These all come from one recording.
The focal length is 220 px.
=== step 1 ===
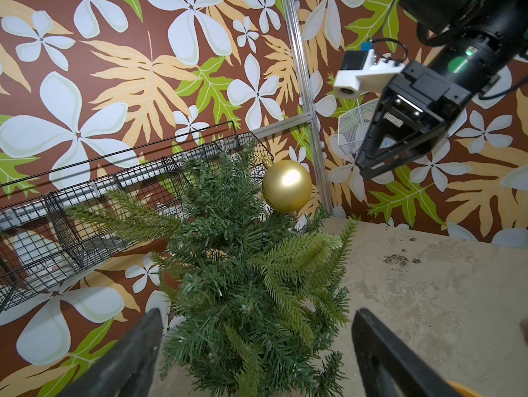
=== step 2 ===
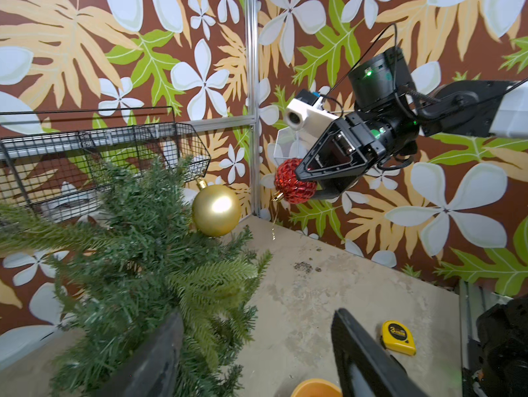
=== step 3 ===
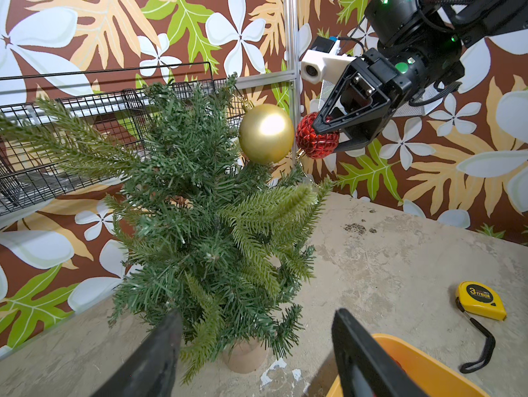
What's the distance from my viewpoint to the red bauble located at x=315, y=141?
~27.1 cm
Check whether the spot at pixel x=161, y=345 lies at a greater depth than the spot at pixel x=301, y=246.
no
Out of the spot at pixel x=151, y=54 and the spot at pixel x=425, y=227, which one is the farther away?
the spot at pixel x=425, y=227
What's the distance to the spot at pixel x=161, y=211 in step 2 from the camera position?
~25.0 cm
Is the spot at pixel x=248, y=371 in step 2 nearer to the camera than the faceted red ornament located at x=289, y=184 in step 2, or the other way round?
the faceted red ornament located at x=289, y=184 in step 2
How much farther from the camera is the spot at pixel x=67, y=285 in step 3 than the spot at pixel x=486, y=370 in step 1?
15.6 cm
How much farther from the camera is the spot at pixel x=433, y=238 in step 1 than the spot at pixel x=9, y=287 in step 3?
20.5 cm
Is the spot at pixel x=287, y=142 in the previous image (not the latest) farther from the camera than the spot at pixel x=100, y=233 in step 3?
yes
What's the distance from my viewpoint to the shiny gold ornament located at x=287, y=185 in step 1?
~23.6 cm
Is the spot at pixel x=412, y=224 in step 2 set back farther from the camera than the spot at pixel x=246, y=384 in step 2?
yes
